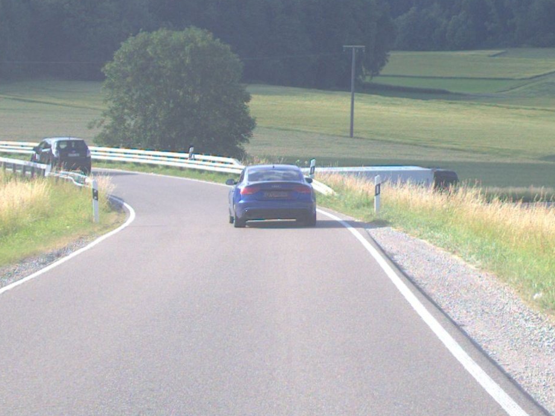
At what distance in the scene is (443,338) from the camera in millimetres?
18774

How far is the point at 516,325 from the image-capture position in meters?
21.0

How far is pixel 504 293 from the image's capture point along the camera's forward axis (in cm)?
2607

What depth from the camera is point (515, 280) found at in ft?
92.8

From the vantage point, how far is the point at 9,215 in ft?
135

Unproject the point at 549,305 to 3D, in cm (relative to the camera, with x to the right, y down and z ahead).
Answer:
(312, 111, 2372)

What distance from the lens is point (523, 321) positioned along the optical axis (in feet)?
71.2

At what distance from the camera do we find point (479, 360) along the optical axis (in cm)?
1671

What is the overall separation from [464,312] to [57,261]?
11.3 meters

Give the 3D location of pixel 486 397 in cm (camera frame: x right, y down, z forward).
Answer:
(143, 129, 1415)

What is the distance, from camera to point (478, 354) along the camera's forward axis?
17274 mm

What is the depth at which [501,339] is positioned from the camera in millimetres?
19532

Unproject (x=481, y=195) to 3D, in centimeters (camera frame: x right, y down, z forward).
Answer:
(492, -31, 4973)

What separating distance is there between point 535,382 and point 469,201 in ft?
110
